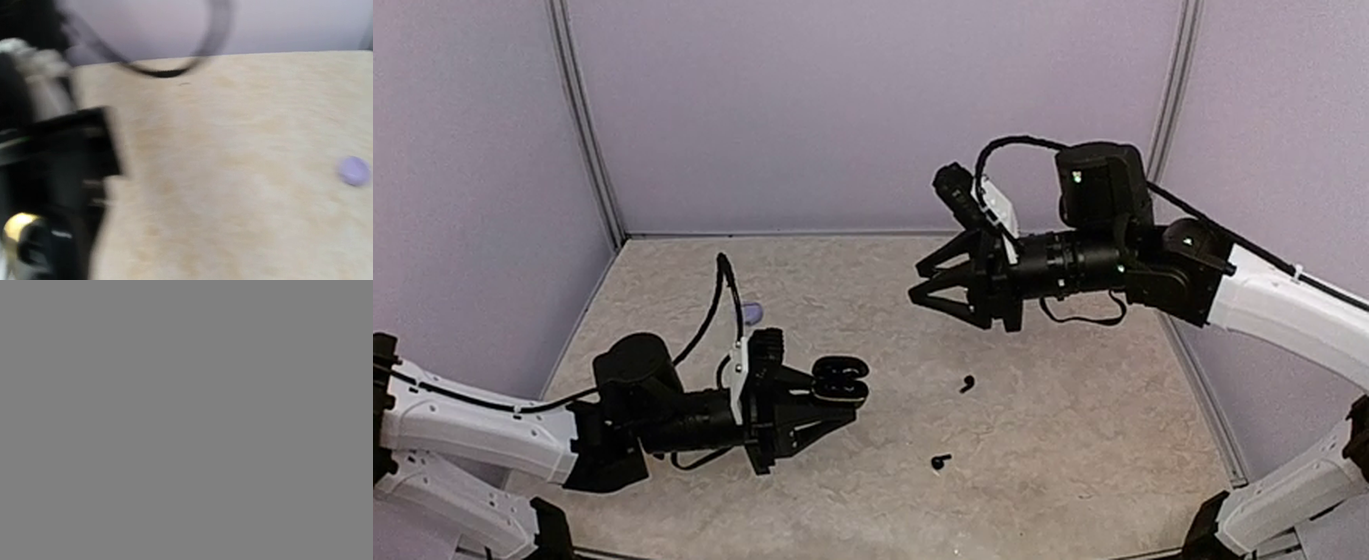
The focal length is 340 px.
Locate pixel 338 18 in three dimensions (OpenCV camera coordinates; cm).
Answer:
(36.3, -28.7, 75.6)

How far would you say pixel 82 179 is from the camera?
17.4 centimetres

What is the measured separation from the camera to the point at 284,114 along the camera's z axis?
600 mm

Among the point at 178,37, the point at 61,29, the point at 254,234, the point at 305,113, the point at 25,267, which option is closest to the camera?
the point at 25,267

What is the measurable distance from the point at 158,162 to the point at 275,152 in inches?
7.30

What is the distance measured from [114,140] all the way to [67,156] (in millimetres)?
36

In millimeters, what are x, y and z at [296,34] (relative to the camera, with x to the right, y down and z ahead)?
(261, -247, 774)

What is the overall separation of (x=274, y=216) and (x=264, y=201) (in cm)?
2.7

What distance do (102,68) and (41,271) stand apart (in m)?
0.582

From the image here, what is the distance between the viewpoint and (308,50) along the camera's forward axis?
31.99 inches

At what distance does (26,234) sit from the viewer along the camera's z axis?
15.7 centimetres

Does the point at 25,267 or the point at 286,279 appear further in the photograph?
the point at 286,279

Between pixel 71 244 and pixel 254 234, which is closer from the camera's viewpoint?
pixel 71 244

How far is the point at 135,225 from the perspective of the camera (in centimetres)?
44.6

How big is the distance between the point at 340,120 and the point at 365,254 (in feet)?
0.848

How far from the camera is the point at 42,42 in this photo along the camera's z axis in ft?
0.710

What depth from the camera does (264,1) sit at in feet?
2.285

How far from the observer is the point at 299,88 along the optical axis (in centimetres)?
65.2

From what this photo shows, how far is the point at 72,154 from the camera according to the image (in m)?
0.177

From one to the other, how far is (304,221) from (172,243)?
0.182 m

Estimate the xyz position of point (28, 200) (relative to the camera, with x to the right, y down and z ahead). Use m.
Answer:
(-0.094, 0.036, 0.193)

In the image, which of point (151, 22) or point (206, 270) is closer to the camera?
point (206, 270)

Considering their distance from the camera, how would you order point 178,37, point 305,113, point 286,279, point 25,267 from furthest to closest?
point 178,37
point 305,113
point 286,279
point 25,267
